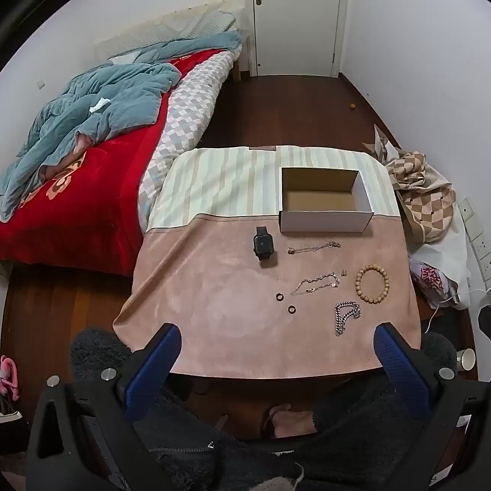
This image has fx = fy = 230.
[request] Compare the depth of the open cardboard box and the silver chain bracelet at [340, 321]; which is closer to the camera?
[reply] silver chain bracelet
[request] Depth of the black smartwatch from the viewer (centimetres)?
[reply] 40.4
